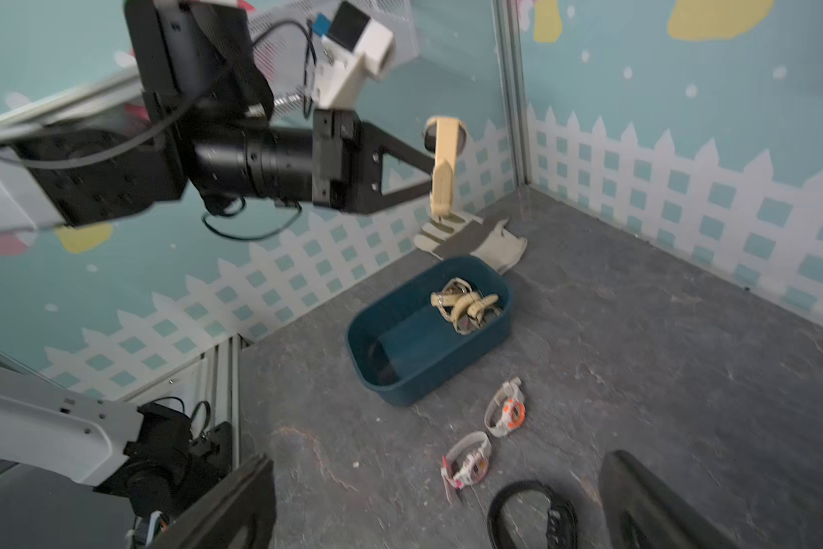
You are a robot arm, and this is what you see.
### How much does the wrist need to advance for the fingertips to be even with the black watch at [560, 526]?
Around 11.4 centimetres forward.

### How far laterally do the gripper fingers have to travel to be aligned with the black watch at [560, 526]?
10.8 centimetres right, more or less.

